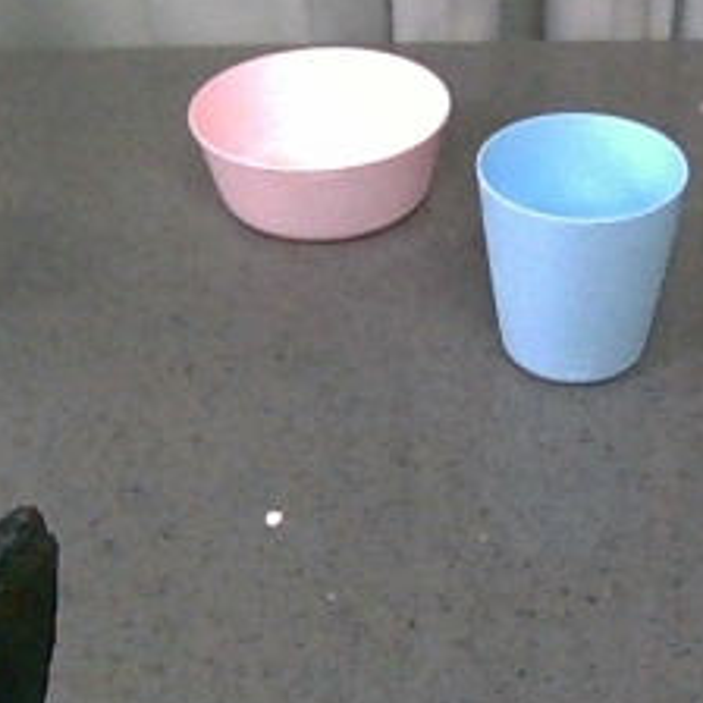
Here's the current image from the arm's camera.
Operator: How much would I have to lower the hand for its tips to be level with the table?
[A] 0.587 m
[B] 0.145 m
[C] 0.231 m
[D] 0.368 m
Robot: [C]
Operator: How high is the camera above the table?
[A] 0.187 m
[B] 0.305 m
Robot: [B]
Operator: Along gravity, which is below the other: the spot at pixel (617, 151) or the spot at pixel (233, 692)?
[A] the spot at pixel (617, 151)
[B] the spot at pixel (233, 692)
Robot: [B]
